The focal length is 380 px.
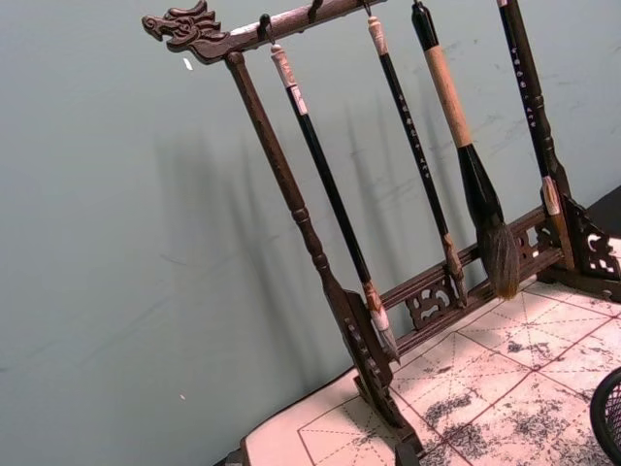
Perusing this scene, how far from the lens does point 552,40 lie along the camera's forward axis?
456 mm

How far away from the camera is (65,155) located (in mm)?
312

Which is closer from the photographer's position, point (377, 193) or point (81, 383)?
point (81, 383)

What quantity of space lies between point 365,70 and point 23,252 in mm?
352

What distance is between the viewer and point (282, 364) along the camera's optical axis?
392 millimetres

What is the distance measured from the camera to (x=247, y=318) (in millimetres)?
377

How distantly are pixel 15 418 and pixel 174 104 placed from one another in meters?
0.30

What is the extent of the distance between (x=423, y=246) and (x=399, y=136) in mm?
125

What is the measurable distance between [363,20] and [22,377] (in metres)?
0.45

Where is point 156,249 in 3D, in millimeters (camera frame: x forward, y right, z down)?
(343, -140, 20)

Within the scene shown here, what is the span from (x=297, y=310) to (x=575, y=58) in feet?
1.50

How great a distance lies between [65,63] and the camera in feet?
1.00

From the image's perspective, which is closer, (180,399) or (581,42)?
(180,399)

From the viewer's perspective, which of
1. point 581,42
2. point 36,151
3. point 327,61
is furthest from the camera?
point 581,42

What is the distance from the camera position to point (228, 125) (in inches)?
13.88

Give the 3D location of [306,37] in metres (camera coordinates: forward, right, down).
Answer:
(0.359, -0.006, -0.179)

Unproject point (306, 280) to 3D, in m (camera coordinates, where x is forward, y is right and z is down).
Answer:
(0.394, -0.006, 0.054)

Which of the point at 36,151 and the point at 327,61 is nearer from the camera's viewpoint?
the point at 36,151

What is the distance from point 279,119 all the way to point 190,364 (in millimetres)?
248

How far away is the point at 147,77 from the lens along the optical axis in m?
0.33

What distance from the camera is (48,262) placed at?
1.037 ft

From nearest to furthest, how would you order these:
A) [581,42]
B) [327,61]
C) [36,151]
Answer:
[36,151]
[327,61]
[581,42]

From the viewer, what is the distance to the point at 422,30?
0.957 feet
